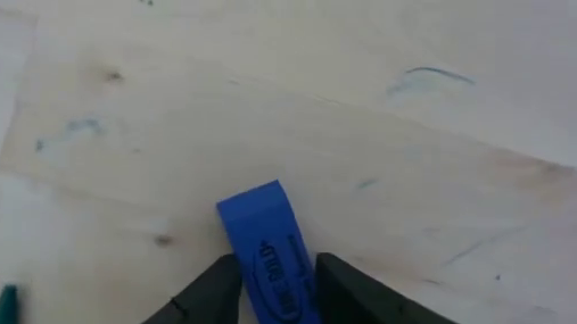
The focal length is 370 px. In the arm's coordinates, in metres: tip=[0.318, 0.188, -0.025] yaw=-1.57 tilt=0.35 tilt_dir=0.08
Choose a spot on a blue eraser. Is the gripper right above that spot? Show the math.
Blue eraser: pixel (268, 264)
Where the gripper would land: (277, 272)
Gap right in the picture ≈ -0.004 m
Gap up in the picture ≈ 0.006 m
Picture right, in the arm's axes = (cos(yaw), sin(yaw)) = (cos(-1.57), sin(-1.57)) = (0.001, -1.000)
Picture up, in the arm's axes = (-sin(yaw), cos(yaw)) = (1.000, 0.001)
Move = gap right × picture right + gap up × picture up = -0.004 × (0.001, -1.000) + 0.006 × (1.000, 0.001) = (0.006, 0.004) m
New position = tip + move = (0.318, 0.188) + (0.006, 0.004) = (0.324, 0.192) m
Distance to move = √(0.006² + 0.004²) = 0.007 m
Lined up (within 0.02 m)? 0.007 < 0.02, so yes
